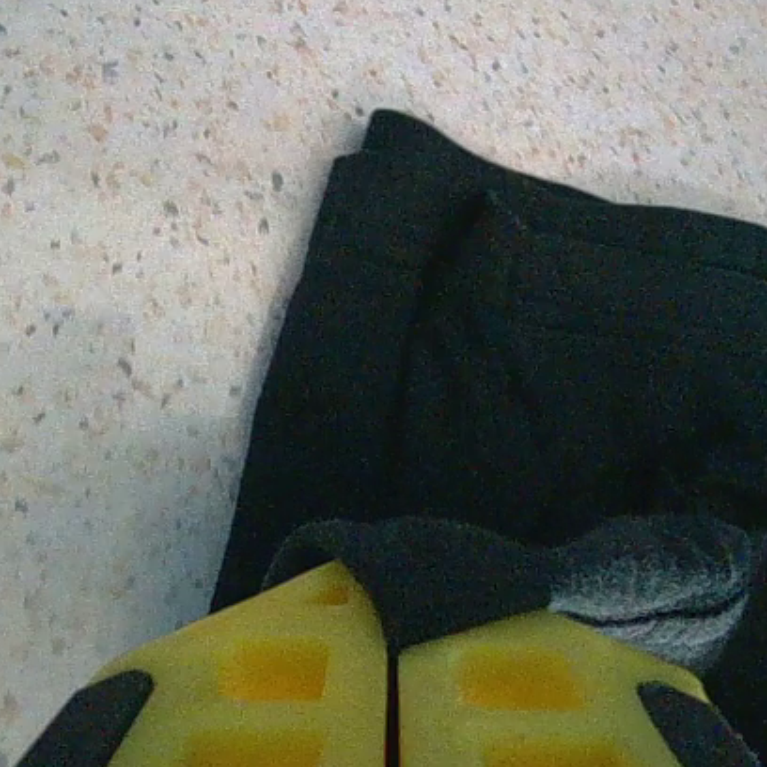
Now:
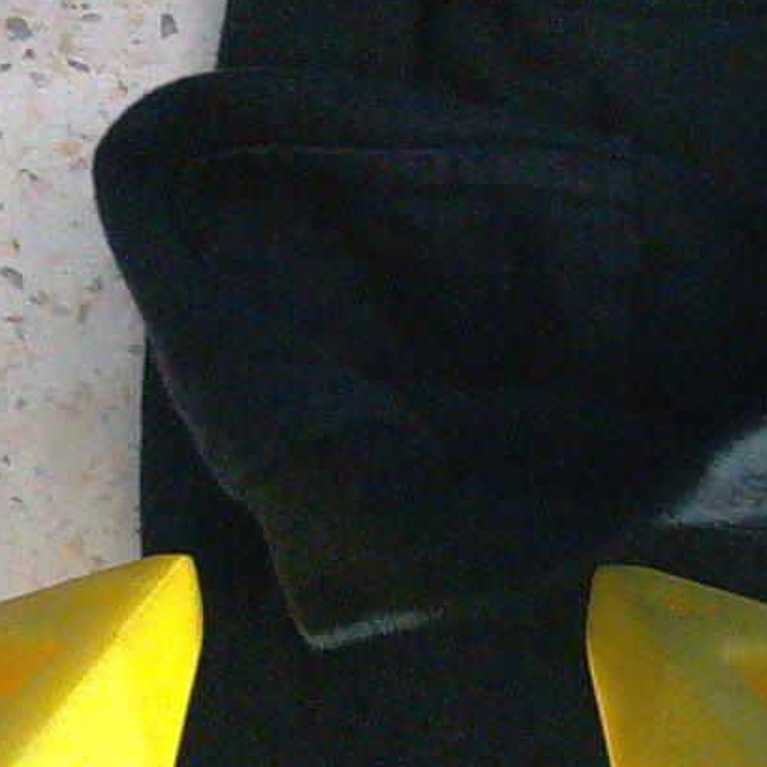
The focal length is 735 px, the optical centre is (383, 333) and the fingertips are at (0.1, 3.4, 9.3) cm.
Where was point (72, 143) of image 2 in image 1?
[186, 289]
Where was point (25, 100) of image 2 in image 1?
[164, 257]
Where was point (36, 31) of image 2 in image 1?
[182, 212]
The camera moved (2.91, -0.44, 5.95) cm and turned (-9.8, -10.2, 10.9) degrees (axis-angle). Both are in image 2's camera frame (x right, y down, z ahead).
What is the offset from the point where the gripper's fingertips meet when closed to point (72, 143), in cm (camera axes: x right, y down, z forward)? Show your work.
Match in image 1: (186, 289)
Lens distortion: small
With the camera's turn undone = (186, 289) rotated by (9.8, 10.2, -10.9) degrees = (302, 190)
Parallax in x = 302 − 72 = 230 px
Pixels from centre = 302 − 383 = -81 px
Depth = (focal length × move right − pixels from centre × move ahead) / parallax = (735 × 2.91 − (-81) × 5.95) / 230 = (2138.85 − (-481.95)) / 230 = 2620.8 / 230 = 11.4 cm
Right of the camera = (x − centre x) × depth / focal length = (72 − 383) × 11.4 / 735 = -4.8 cm
Down from the camera = (y − centre y) × depth / focal length = (143 − 333) × 11.4 / 735 = -2.9 cm
From the fingertips = (right, down, depth) − fingertips = (-4.8, -2.9, 11.4) − (0.1, 3.4, 9.3) = (-4.9, -6.3, 2.1) cm
Between the fingers? no
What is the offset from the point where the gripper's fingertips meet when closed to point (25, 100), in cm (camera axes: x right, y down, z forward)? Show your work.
Match in image 1: (164, 257)
Lens distortion: small
With the camera's turn undone = (164, 257) rotated by (9.8, 10.2, -10.9) degrees = (274, 163)
Parallax in x = 274 − 25 = 249 px
Pixels from centre = 274 − 383 = -109 px
Depth = (focal length × move right − pixels from centre × move ahead) / parallax = (735 × 2.91 − (-109) × 5.95) / 249 = (2138.85 − (-648.55)) / 249 = 2787.4 / 249 = 11.2 cm
Right of the camera = (x − centre x) × depth / focal length = (25 − 383) × 11.2 / 735 = -5.5 cm
Down from the camera = (y − centre y) × depth / focal length = (100 − 333) × 11.2 / 735 = -3.6 cm
From the fingertips = (right, down, depth) − fingertips = (-5.5, -3.6, 11.2) − (0.1, 3.4, 9.3) = (-5.6, -7.0, 1.9) cm
Between the fingers? no
